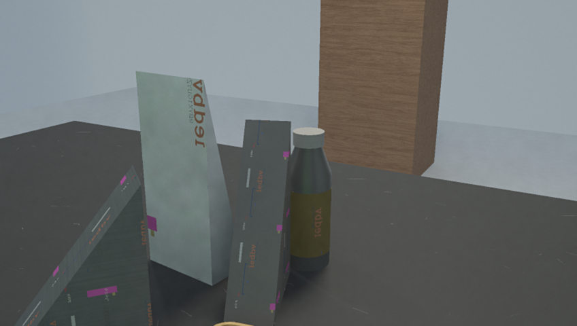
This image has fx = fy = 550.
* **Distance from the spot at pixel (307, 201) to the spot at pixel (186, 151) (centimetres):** 12.2
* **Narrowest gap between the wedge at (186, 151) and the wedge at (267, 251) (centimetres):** 0.5
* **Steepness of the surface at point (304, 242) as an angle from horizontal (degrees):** 90
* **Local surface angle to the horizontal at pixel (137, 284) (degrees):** 90
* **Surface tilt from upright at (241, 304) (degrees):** 33
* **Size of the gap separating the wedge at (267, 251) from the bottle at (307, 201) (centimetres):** 0.5
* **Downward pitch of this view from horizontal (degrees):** 17
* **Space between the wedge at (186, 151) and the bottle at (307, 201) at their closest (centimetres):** 4.2
